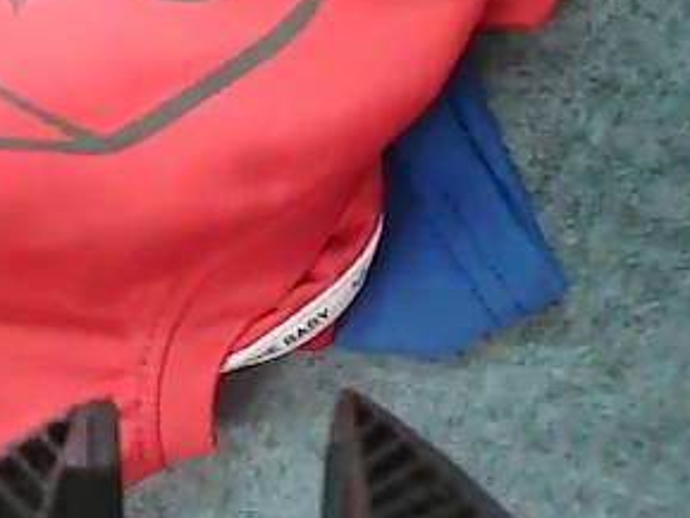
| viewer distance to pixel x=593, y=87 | 266 mm |
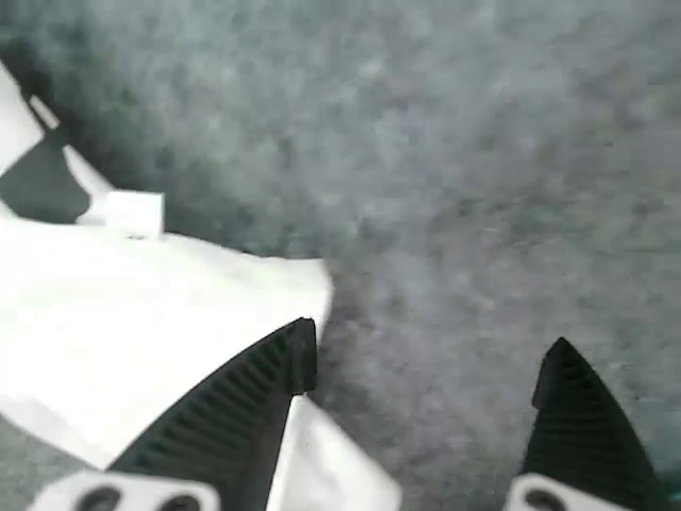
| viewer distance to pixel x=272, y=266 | 162 mm |
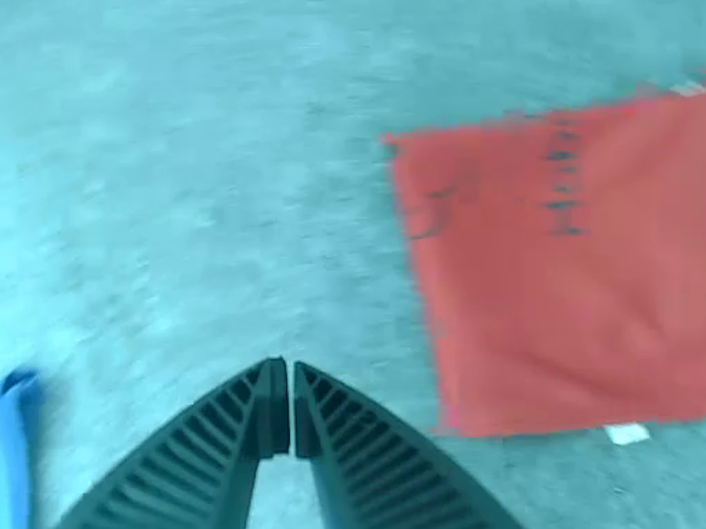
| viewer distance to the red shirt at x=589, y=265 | 299 mm |
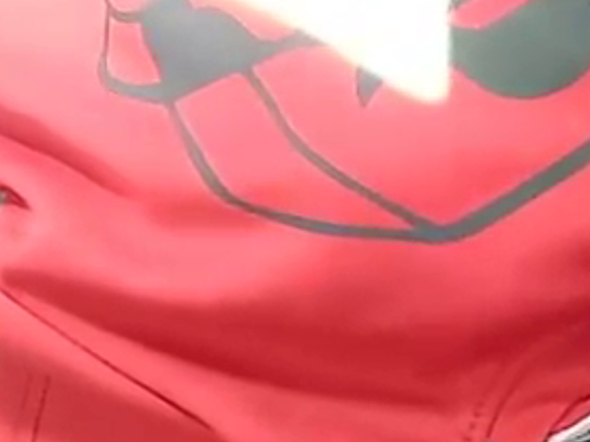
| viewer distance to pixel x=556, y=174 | 198 mm |
